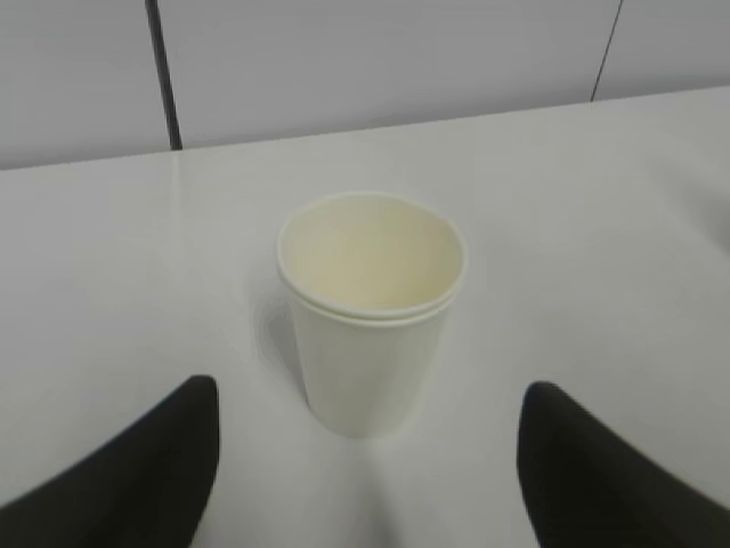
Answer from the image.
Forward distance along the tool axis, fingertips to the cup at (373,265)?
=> Around 14.1 centimetres forward.
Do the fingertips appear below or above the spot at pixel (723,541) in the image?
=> The fingertips appear above the spot at pixel (723,541) in the image.
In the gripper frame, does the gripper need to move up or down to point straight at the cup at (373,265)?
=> It's down.
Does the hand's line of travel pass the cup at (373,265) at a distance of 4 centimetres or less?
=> Yes
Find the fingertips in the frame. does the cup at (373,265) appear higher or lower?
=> In the frame, the cup at (373,265) appears higher than the fingertips.
